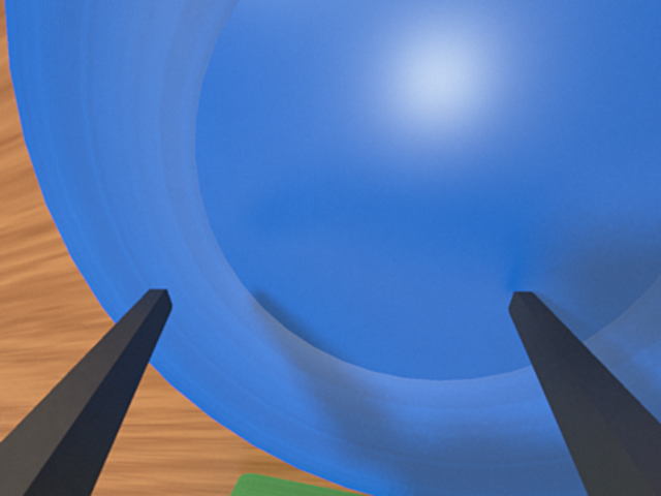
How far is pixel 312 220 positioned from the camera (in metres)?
0.123

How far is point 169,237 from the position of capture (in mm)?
136

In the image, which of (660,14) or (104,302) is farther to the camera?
(104,302)

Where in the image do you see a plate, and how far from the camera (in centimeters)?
(362, 213), 11.8 centimeters

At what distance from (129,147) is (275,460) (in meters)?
0.162

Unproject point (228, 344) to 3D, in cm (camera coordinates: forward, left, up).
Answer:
(15.0, 4.0, -3.8)

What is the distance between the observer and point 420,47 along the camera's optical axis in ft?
0.309

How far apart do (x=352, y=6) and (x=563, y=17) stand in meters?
0.048

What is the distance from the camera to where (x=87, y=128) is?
0.119 m

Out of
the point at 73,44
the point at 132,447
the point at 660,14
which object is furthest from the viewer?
the point at 132,447

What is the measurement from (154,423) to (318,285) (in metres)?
0.144

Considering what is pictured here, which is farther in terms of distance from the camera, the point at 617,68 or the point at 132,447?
the point at 132,447

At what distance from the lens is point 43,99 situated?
0.115m

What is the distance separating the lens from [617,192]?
0.318ft

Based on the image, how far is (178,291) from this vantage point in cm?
14.4

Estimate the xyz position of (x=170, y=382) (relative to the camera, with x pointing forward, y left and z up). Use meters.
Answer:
(0.157, 0.066, -0.056)

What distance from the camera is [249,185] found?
0.124 meters

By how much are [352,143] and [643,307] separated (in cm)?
9.5
